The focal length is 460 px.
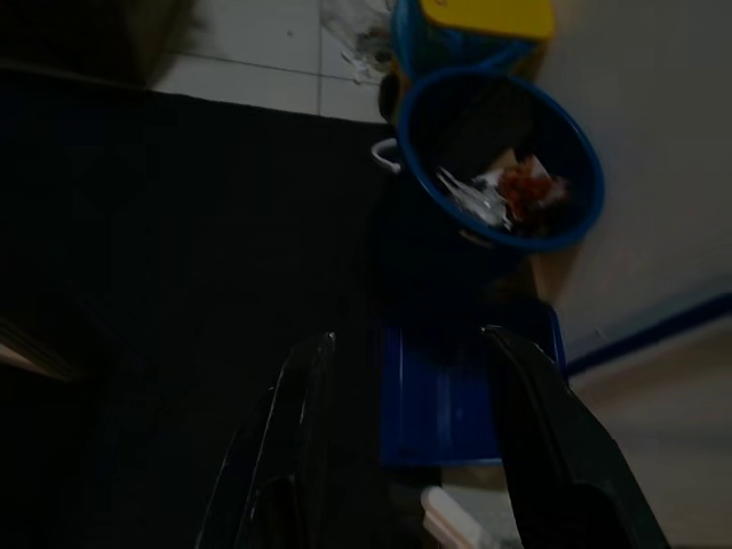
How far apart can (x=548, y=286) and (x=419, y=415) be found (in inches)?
12.82

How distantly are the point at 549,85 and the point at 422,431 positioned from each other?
2.207 ft

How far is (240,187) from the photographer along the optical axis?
92.1cm

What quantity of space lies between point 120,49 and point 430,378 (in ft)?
2.792

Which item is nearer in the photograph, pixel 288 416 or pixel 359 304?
pixel 288 416

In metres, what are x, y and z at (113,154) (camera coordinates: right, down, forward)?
(-0.487, -0.219, 0.895)

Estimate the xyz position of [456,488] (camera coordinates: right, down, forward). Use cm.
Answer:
(15.0, 36.2, 76.2)

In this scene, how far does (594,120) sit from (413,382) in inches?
20.77

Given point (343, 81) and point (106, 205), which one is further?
point (343, 81)

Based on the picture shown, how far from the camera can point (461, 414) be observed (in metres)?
0.817

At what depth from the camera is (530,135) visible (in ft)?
2.551

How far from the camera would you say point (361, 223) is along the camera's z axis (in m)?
0.947

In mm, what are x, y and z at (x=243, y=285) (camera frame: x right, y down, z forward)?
(-221, 30, 836)

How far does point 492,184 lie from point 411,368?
34.8 centimetres

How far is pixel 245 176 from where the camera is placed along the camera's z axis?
0.933 m

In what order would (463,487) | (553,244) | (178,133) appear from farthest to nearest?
1. (178,133)
2. (463,487)
3. (553,244)

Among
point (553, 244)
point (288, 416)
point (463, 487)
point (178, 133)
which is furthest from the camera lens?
point (178, 133)

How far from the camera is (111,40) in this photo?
0.870m

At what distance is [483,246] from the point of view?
2.145 feet

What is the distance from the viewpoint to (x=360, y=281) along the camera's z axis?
2.922ft

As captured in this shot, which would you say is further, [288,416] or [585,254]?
[585,254]

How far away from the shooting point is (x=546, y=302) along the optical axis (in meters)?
0.829

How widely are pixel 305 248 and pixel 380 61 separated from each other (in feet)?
1.820
